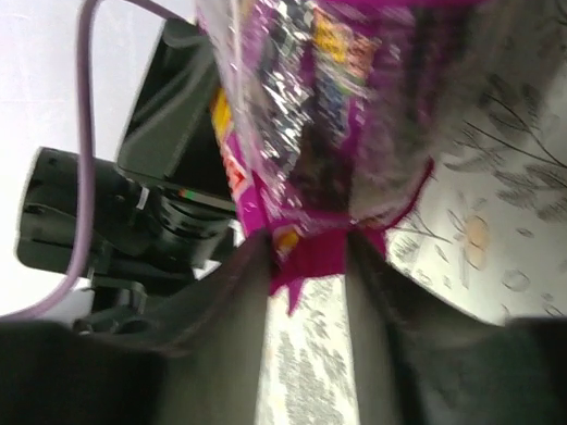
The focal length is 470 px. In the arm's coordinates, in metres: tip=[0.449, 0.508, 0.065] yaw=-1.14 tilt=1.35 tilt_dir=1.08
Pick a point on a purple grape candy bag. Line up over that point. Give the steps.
Purple grape candy bag: at (357, 3)
Where the gripper would land: (449, 231)
Gap right in the image: about 0.063 m, after correcting for the viewing angle (in raw pixels, the point is left of the landing spot)
Gap up in the image: about 0.049 m
Image right, in the arm's axes = (cos(yaw), sin(yaw)) = (cos(-1.14), sin(-1.14)) = (0.418, -0.909)
Image up, in the arm's axes = (-sin(yaw), cos(yaw)) = (0.909, 0.418)
Move = gap right * image right + gap up * image up = 0.063 * (0.418, -0.909) + 0.049 * (0.909, 0.418) = (0.071, -0.037) m
Goal = tip + move = (0.449, 0.508) + (0.071, -0.037) = (0.520, 0.471) m
Length of the move = sqrt(0.071^2 + (-0.037)^2) = 0.080 m
Lined up before the move (within 0.02 m)? 0.080 >= 0.02, so no
